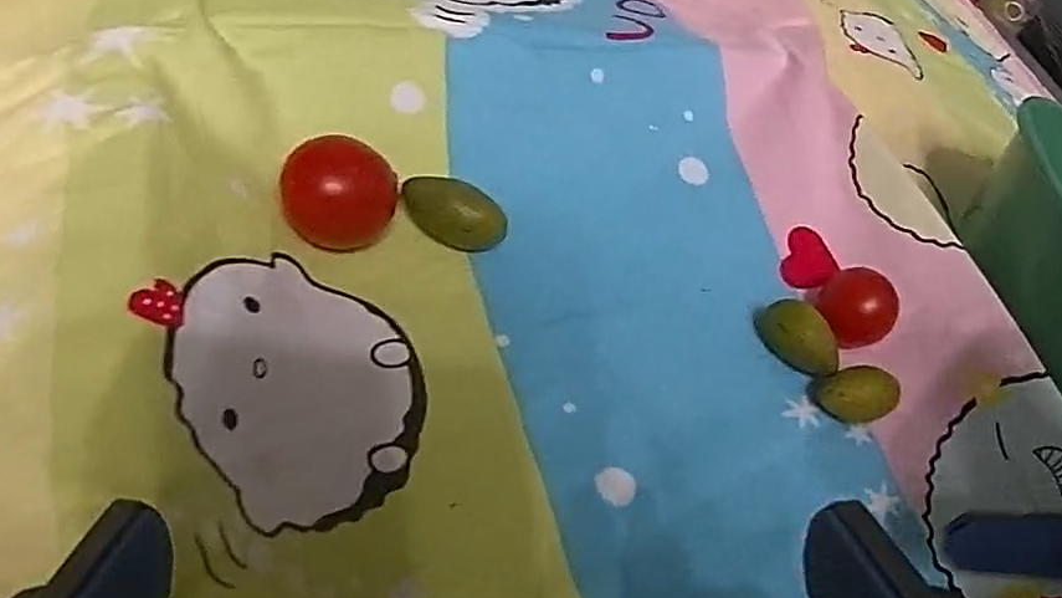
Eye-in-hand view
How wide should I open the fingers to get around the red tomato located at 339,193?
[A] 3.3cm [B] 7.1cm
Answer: [A]
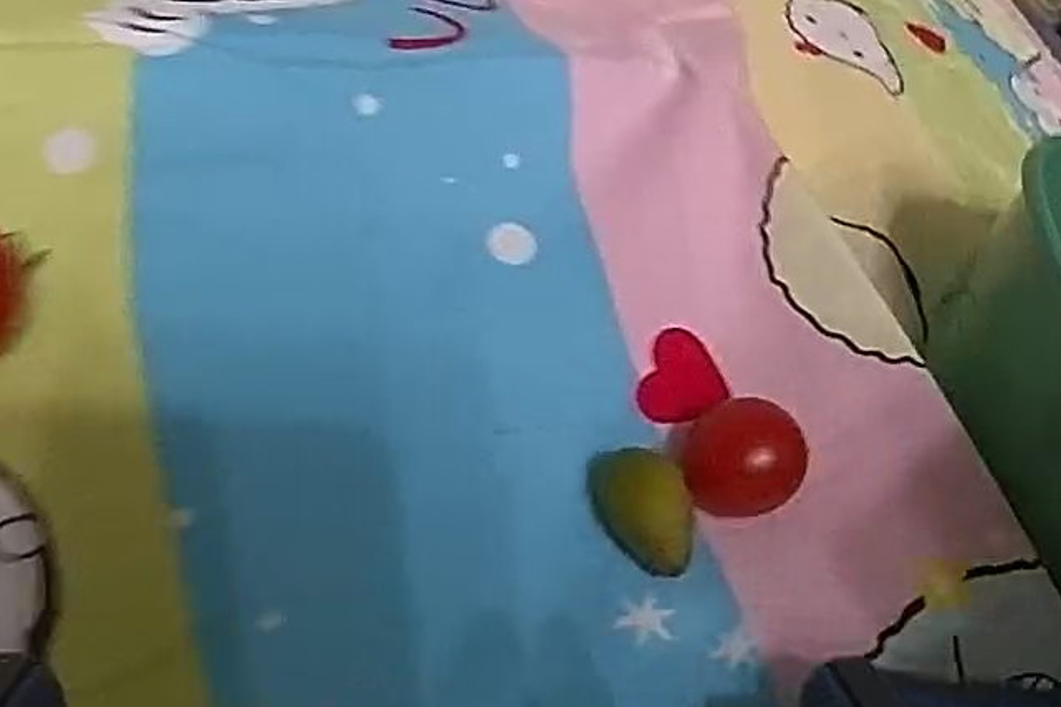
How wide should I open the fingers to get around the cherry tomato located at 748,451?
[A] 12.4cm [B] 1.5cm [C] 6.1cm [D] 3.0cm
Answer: [D]
